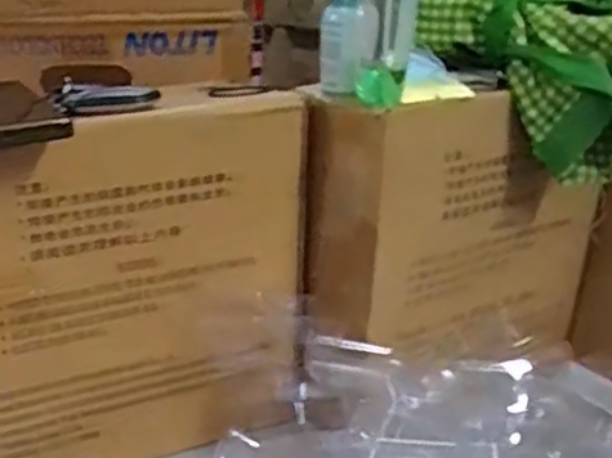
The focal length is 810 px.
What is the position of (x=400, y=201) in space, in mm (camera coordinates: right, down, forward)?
(66, -19, 618)

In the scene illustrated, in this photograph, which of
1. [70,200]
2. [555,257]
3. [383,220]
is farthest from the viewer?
[555,257]

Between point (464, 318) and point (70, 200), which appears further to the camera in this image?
point (464, 318)

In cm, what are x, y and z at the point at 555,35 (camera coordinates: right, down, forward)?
(17.8, -13.9, 65.0)

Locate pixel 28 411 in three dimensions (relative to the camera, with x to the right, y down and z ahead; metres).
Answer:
(-0.201, 0.133, 0.562)

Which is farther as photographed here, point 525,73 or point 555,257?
point 555,257

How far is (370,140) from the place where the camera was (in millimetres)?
602

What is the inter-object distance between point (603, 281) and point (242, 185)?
38.2 cm

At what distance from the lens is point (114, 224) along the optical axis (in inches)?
21.96

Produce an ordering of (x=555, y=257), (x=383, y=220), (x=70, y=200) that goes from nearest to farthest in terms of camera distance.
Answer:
1. (x=70, y=200)
2. (x=383, y=220)
3. (x=555, y=257)

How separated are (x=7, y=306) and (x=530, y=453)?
35.3 cm

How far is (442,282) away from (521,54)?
18.2cm

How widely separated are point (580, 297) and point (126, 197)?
1.530ft

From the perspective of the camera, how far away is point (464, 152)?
2.128ft

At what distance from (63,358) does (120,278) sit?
0.072 metres

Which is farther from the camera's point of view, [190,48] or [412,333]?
[190,48]

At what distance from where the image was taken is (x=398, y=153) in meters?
0.601

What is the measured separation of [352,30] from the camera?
0.635 meters

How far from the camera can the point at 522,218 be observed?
73.0 centimetres

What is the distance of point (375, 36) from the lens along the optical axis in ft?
2.092

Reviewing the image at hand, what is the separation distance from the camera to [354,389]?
0.610 m

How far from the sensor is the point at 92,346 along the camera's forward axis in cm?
57.6

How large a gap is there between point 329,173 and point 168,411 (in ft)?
0.731
